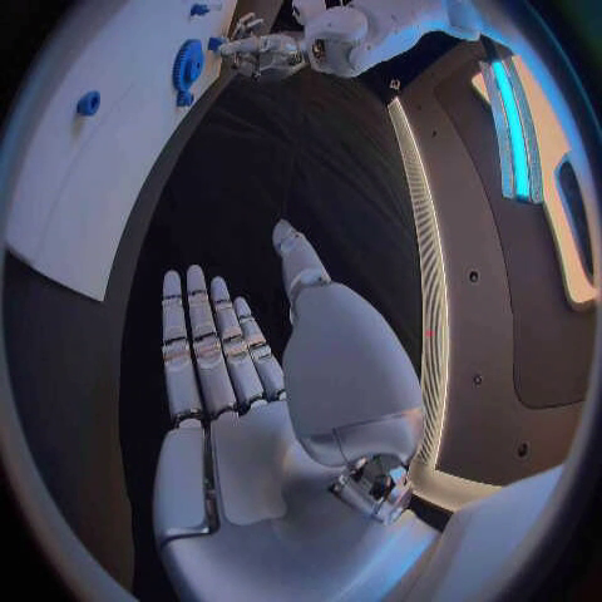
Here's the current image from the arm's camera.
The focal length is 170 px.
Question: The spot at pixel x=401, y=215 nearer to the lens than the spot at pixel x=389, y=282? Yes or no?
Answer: No.

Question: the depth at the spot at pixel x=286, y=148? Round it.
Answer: 74 centimeters.

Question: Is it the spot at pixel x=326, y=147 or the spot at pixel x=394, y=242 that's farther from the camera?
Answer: The spot at pixel x=394, y=242.

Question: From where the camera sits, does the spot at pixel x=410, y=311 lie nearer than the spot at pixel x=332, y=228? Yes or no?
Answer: No.

